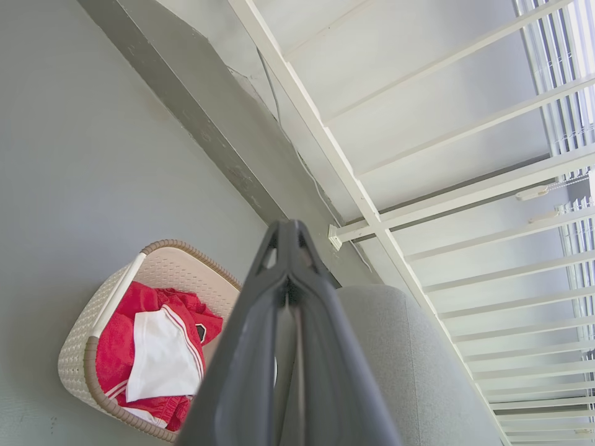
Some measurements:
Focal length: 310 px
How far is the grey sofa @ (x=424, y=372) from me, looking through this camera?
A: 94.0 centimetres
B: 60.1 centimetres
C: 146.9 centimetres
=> B
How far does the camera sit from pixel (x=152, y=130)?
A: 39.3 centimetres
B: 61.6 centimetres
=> B
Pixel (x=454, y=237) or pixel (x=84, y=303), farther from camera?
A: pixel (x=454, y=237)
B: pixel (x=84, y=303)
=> A
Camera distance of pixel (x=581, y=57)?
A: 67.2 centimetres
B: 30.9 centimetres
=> A
